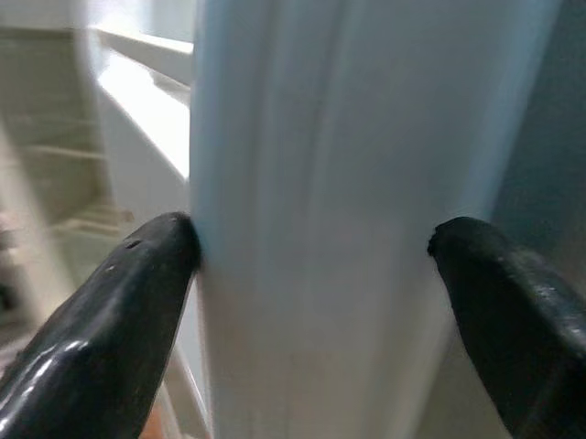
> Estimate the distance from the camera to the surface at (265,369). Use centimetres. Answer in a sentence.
The camera sees the surface at (265,369) at a depth of 11 centimeters.
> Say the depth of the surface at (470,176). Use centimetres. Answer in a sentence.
From where the picture was taken, the surface at (470,176) is about 9 centimeters away.
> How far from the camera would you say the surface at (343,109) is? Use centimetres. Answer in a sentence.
The scene depth at the surface at (343,109) is 8 centimeters.
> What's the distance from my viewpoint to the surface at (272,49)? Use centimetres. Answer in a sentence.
The surface at (272,49) sits 7 centimeters from the camera.
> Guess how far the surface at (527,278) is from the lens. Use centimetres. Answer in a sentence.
Seen from the camera, the surface at (527,278) lies at a depth of 7 centimeters.
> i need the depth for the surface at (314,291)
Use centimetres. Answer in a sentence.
The distance between the lens and the surface at (314,291) is 10 centimeters.
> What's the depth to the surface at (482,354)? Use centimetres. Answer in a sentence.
The surface at (482,354) has a depth from the camera of 8 centimeters.
